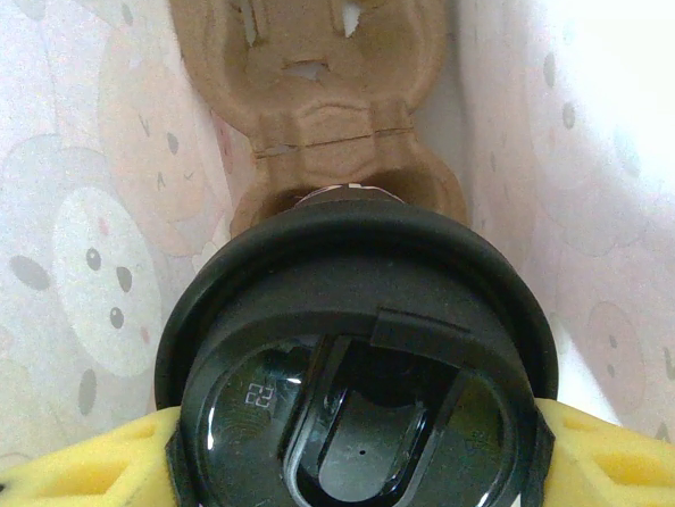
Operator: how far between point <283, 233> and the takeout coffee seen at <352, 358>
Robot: ~2.8 cm
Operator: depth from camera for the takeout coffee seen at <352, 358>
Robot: ~7.8 cm
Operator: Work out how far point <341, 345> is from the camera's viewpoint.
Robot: ~7.6 cm
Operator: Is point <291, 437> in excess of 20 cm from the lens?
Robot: no
